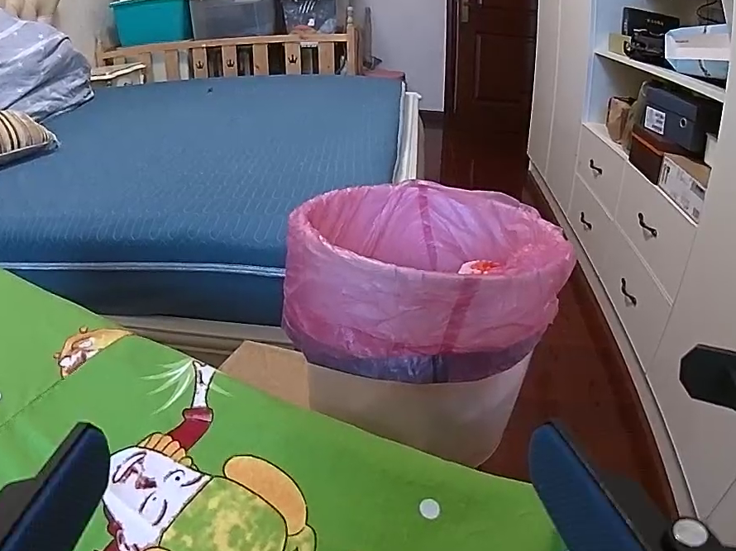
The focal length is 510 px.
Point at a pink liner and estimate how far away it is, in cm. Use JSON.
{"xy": [423, 313], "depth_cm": 33.4}
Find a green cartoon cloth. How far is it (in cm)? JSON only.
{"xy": [26, 430], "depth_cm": 24.4}
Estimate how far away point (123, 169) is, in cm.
103.9
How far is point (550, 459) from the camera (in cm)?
9.6
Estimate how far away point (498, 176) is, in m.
2.716
